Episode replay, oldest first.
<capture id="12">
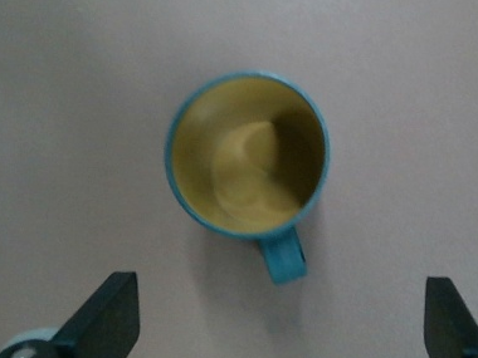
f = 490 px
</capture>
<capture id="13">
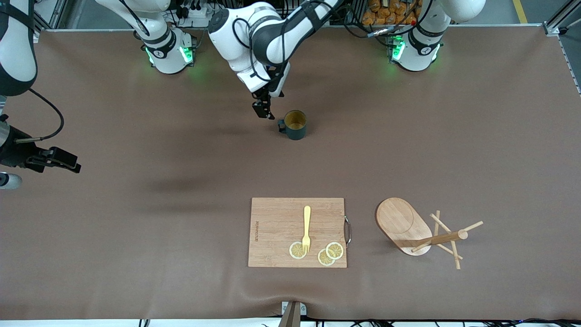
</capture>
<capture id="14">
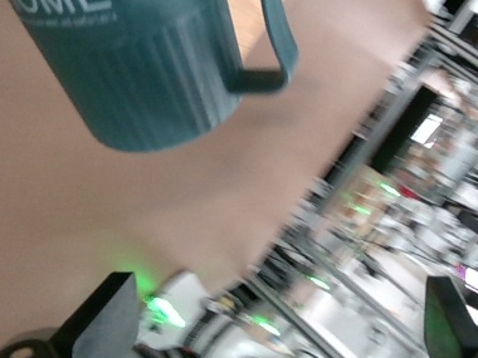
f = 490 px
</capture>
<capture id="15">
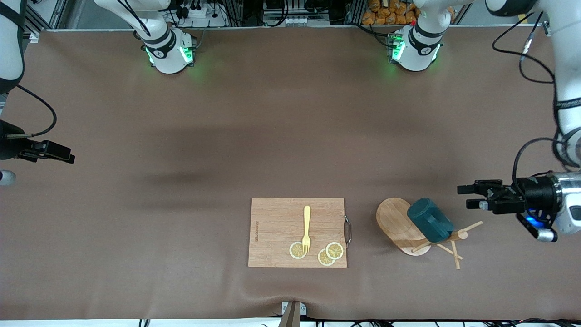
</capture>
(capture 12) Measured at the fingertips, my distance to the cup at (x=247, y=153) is 17.4cm.
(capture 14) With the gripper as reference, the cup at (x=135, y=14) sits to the left.
